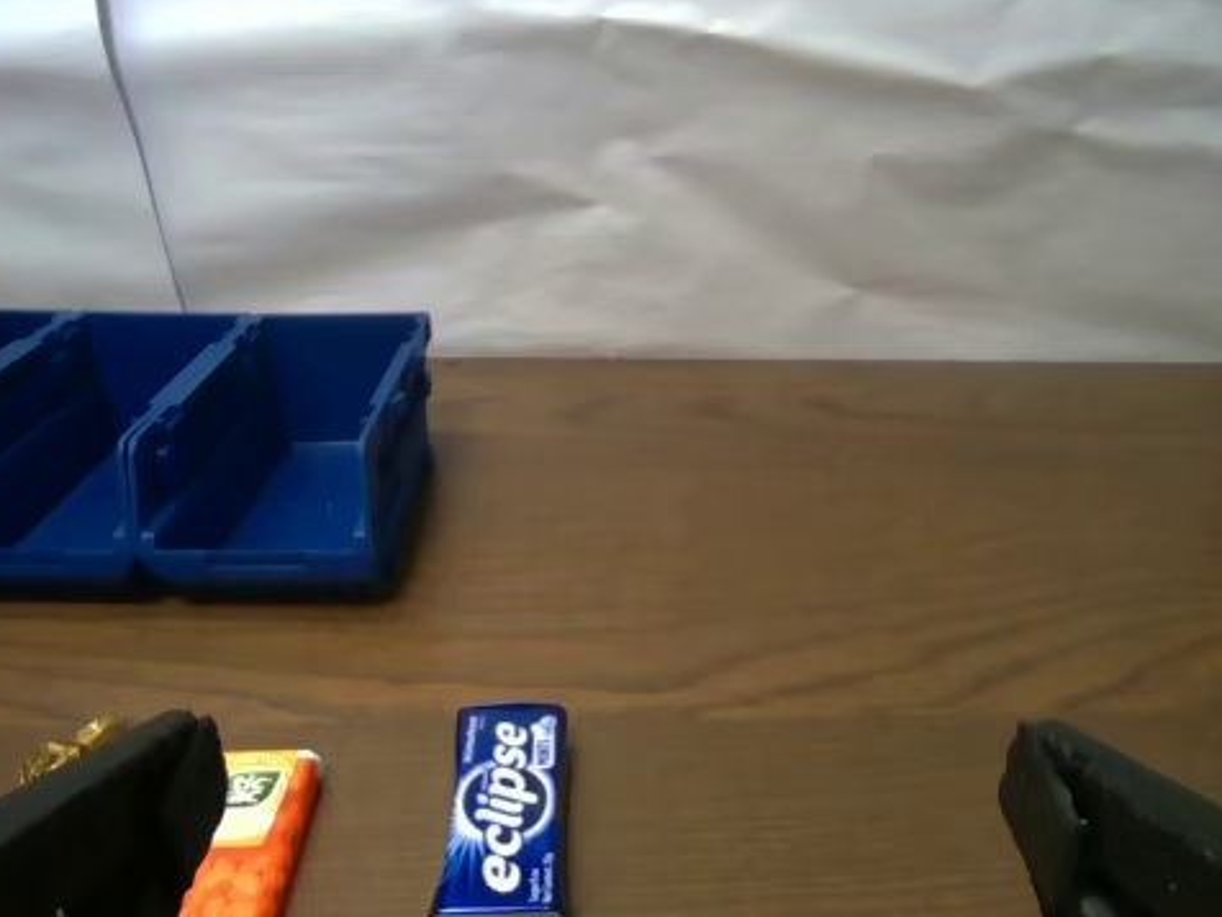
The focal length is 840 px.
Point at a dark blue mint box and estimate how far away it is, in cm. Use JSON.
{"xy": [504, 861], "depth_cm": 24.8}
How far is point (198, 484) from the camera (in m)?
0.39
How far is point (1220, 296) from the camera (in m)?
0.60
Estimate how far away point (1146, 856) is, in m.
0.07
